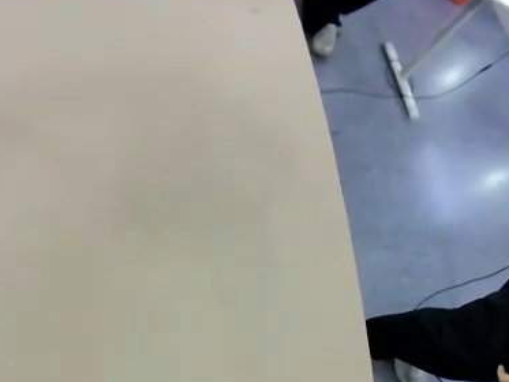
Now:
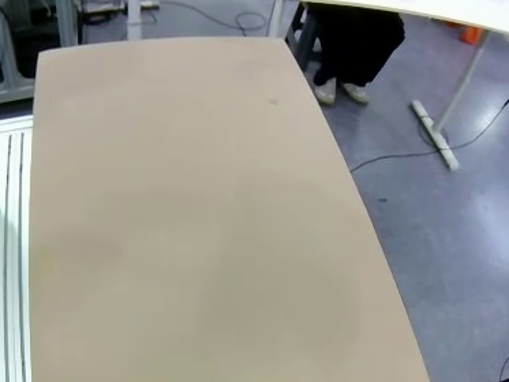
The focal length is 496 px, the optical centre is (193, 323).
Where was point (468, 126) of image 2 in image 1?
[436, 80]
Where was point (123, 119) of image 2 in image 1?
[92, 3]
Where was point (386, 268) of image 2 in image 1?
[343, 209]
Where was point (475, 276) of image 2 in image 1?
[413, 226]
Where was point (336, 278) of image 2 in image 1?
[291, 211]
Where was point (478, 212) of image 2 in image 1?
[428, 165]
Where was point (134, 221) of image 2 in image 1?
[86, 114]
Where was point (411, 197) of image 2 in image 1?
[364, 135]
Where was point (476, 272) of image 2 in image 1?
[415, 223]
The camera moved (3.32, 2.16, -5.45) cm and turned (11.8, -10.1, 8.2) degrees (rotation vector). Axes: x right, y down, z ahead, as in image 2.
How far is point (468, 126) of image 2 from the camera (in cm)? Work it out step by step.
Same point in image 1: (436, 80)
Lens distortion: too large to triangulate
Depth by eye ≈ 236.8 cm
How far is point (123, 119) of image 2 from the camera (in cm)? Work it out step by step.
Same point in image 1: (92, 3)
Lens distortion: too large to triangulate
Depth by eye ≈ 91.6 cm
